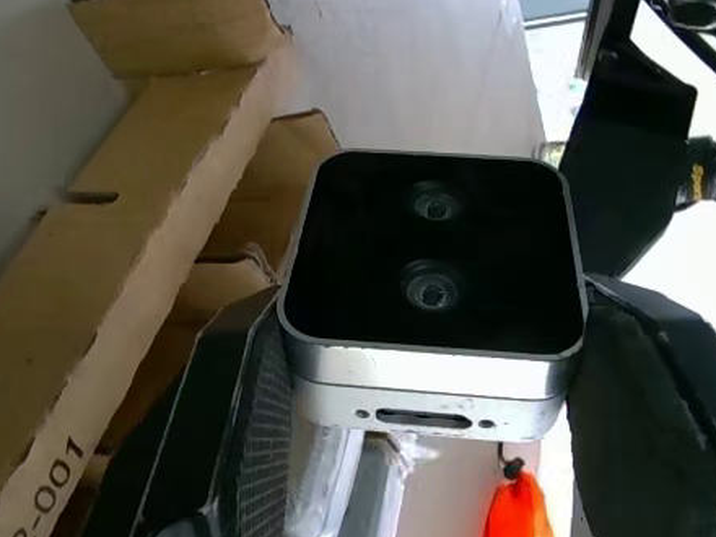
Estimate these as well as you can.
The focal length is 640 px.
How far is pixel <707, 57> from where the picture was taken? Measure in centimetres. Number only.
18
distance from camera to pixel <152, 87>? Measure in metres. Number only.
0.16
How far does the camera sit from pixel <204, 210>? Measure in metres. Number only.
0.14
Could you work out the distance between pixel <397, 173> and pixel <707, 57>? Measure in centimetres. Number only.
13
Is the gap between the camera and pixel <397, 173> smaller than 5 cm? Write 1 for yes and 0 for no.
0
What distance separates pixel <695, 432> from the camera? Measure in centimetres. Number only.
6
